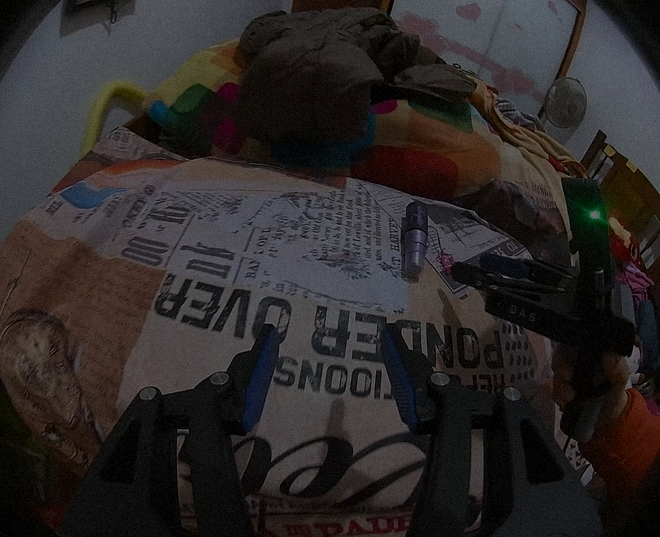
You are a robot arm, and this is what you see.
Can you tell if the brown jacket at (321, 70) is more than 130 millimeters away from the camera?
Yes
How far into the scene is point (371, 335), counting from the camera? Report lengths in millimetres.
Roughly 197 millimeters
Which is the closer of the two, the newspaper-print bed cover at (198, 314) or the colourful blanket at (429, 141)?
The newspaper-print bed cover
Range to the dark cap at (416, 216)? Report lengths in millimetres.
Roughly 254 millimeters
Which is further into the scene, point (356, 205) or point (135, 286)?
Point (356, 205)
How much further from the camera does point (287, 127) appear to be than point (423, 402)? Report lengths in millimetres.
Roughly 220 millimeters
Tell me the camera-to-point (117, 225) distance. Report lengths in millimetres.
Roughly 216 millimeters
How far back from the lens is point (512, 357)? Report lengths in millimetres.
Roughly 200 millimeters
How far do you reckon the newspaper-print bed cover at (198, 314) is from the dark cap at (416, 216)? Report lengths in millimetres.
Roughly 230 millimeters
